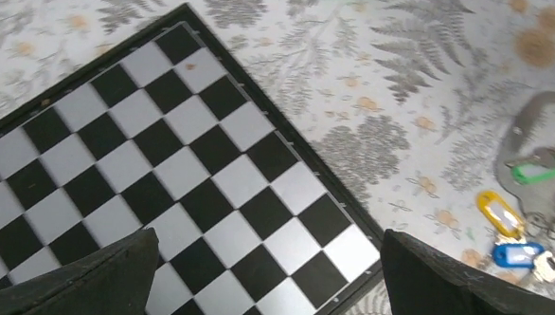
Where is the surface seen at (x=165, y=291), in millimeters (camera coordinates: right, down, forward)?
(-91, 108, 320)

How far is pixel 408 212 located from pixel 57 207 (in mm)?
309

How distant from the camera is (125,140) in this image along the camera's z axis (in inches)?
14.18

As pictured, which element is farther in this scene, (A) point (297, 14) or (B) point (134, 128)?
(A) point (297, 14)

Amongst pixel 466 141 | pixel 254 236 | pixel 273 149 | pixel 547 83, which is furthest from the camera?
pixel 547 83

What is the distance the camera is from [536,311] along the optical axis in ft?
0.239

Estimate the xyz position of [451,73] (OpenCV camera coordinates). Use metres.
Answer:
(0.176, -0.084, 0.421)

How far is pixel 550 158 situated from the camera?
15.38 inches

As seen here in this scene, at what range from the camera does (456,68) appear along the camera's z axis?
42.3 cm

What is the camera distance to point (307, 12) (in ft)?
1.430

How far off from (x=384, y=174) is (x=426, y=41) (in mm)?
154

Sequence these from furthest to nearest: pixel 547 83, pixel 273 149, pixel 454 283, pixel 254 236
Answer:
pixel 547 83
pixel 273 149
pixel 254 236
pixel 454 283

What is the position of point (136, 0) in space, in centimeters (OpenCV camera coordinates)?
(-14.6, -16.2, 43.2)

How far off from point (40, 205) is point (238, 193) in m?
0.168

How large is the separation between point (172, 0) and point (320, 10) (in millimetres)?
154

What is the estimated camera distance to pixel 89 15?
424 millimetres

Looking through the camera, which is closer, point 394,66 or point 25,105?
point 25,105

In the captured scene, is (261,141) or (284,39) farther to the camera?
(284,39)

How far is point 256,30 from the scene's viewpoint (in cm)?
42.6

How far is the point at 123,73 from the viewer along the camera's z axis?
1.251 ft

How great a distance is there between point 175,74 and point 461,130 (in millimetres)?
279

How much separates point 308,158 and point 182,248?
0.132 m

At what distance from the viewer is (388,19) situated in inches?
17.25
